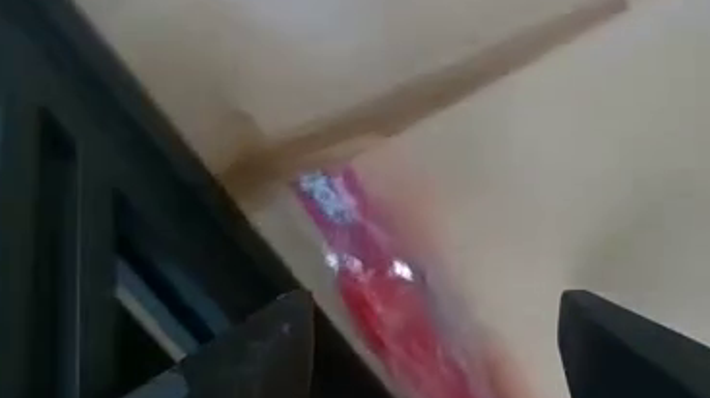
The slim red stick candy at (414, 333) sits 3 centimetres from the gripper's fingertips.
